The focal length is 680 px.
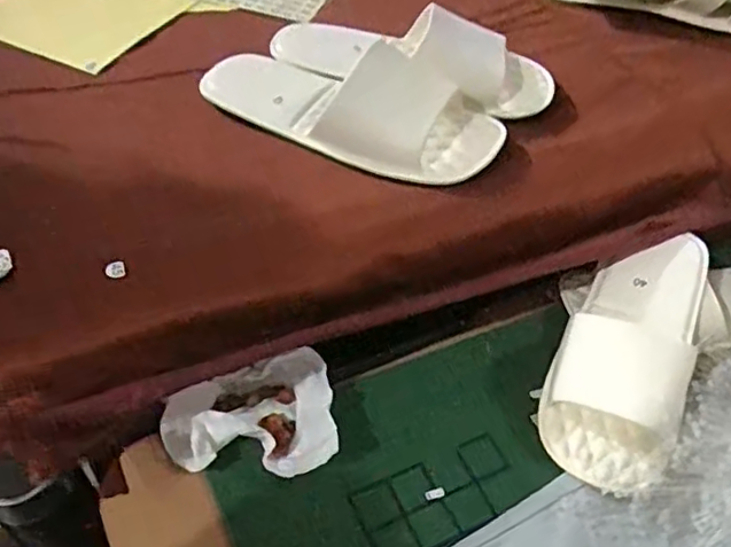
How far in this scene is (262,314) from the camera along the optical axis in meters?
0.451

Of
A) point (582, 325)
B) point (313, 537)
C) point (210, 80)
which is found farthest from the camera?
point (210, 80)

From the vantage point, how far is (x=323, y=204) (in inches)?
20.10

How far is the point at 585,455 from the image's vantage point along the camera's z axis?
0.476 metres

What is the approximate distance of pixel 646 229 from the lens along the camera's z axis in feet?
1.791

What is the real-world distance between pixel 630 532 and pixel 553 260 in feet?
0.664

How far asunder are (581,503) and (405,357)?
17.0 cm

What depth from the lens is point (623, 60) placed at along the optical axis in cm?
66.6

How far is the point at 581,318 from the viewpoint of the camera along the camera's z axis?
49.8cm

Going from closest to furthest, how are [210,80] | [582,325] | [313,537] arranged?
[313,537]
[582,325]
[210,80]

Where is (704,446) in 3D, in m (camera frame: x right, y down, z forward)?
(0.233, 0.120, 0.457)

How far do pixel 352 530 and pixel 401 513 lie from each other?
0.113ft

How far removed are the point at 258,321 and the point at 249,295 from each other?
1.9 centimetres

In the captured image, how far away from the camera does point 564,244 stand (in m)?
0.523

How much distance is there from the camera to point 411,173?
0.507 metres

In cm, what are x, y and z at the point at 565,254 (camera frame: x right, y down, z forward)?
(15.5, -1.5, 52.4)

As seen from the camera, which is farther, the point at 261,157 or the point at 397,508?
the point at 261,157

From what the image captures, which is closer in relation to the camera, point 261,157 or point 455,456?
point 455,456

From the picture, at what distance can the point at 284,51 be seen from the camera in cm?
60.2

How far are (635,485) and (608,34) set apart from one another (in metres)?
0.453

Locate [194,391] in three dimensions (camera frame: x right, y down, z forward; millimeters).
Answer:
(-119, 83, 479)

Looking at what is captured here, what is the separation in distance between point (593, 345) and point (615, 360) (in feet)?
0.061

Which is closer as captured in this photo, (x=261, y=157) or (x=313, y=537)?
(x=313, y=537)
